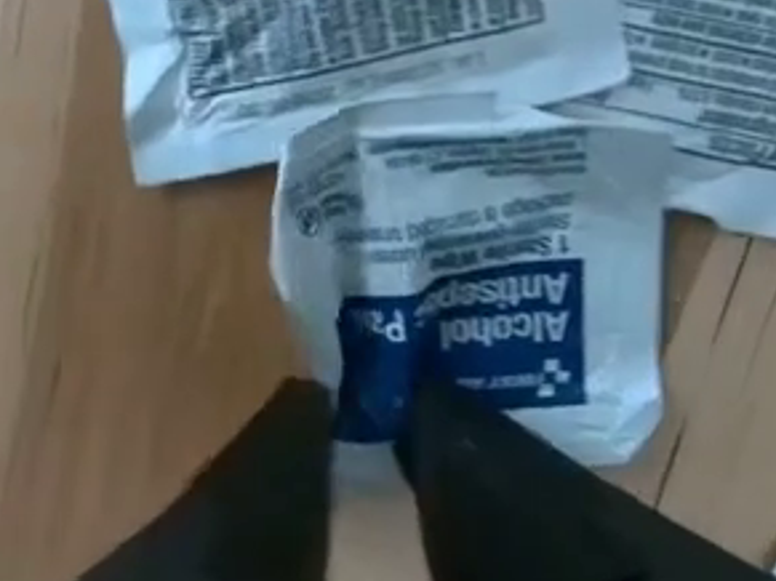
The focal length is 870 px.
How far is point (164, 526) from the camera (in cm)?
6.8
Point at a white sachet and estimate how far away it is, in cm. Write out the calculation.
Position in the image: (465, 206)
Endpoints: (274, 272), (660, 284)
Apparent size = √((660 - 274)² + (284 - 272)²) = 386 px
Actual size ≈ 3.8 cm
Depth = focal length × actual size / apparent size = 870 × 3.8 / 386 = 8.6 cm
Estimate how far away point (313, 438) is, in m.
0.083
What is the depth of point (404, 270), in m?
0.087
